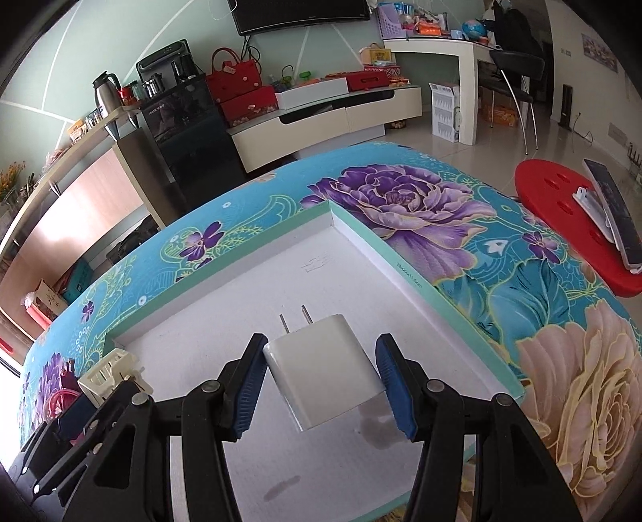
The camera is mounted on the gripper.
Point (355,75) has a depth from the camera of 112.1 cm.
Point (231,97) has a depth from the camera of 101.1 cm.
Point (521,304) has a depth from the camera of 14.5 cm.
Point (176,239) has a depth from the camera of 30.4 cm.
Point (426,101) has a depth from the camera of 143.5 cm.
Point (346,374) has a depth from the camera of 9.7 cm.
